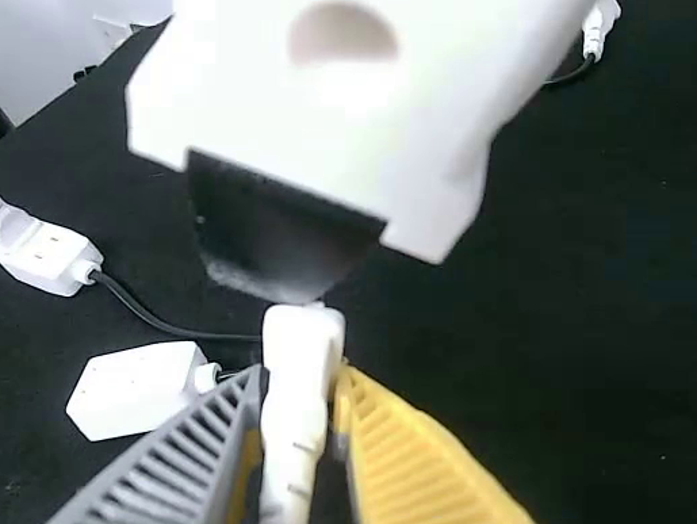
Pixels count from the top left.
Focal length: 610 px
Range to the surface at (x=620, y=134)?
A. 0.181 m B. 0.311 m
B
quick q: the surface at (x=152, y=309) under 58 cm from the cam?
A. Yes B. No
A
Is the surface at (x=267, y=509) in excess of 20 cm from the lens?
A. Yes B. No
B
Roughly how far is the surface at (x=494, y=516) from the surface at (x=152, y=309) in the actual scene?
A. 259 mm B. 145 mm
A
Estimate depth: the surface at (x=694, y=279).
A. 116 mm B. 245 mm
B
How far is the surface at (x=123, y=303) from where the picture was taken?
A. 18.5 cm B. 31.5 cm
B
